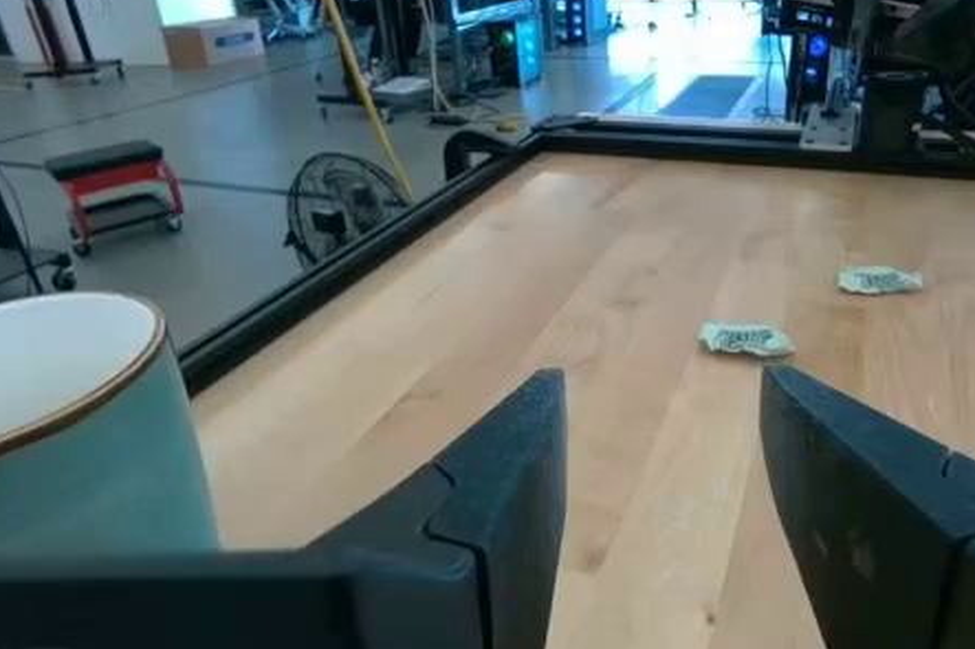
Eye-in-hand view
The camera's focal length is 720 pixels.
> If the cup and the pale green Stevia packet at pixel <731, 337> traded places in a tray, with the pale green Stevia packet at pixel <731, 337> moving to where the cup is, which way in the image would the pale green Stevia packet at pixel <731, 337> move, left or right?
left
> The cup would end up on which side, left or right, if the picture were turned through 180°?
right
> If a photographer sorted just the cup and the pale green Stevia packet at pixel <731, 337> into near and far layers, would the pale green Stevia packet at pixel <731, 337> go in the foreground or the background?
the background
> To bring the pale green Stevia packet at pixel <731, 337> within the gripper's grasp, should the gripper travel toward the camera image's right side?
yes
